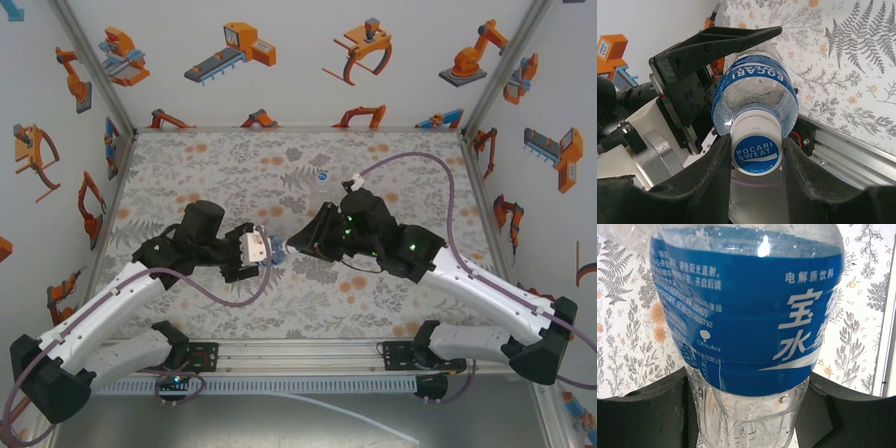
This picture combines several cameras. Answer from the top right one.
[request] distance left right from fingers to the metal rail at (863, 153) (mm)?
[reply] 166 mm to the right.
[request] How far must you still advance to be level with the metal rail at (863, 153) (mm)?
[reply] 130 mm.
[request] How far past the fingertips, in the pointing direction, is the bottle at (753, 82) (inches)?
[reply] 1.7 in.
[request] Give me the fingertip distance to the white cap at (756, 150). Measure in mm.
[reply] 13 mm.
